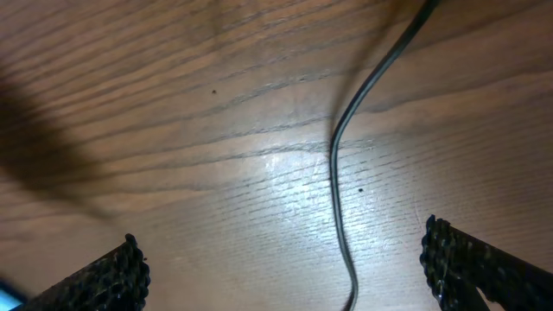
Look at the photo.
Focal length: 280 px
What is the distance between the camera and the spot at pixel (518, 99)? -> about 14.9cm
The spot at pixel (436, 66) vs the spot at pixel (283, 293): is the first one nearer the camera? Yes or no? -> yes
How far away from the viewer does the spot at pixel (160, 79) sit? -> about 16.1cm
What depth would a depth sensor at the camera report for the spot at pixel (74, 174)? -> about 20.0cm
